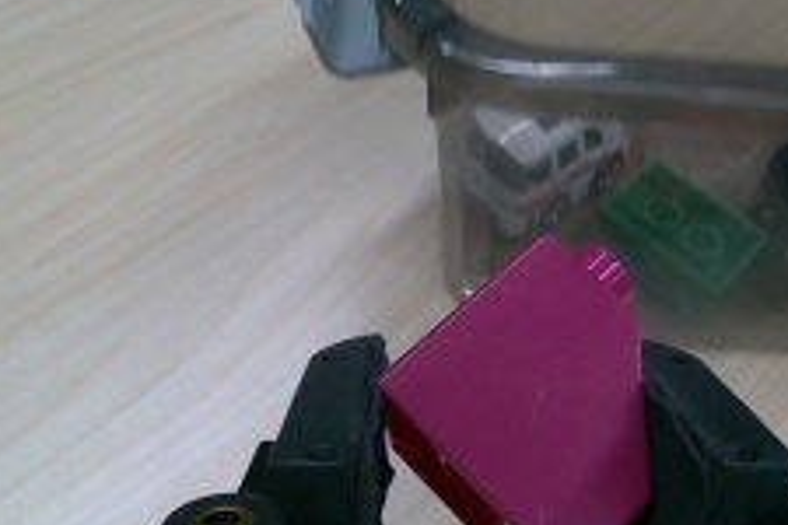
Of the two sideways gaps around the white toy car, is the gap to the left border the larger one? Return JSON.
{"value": "yes"}
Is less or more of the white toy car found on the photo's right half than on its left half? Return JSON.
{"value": "more"}
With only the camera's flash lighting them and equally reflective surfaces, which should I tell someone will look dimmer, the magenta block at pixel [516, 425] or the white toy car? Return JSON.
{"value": "the white toy car"}
